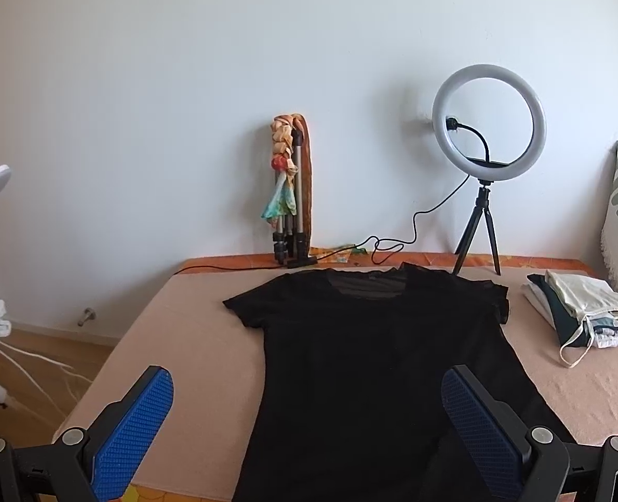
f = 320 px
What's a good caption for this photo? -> A T-shirt laid out on a table in front of a robot gripper, with a ring light behind it.
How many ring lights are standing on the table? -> There is one ring light standing on the table.
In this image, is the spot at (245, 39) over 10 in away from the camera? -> yes
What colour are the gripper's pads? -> The gripper's pads are blue.
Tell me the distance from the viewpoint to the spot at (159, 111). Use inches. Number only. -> 25.7
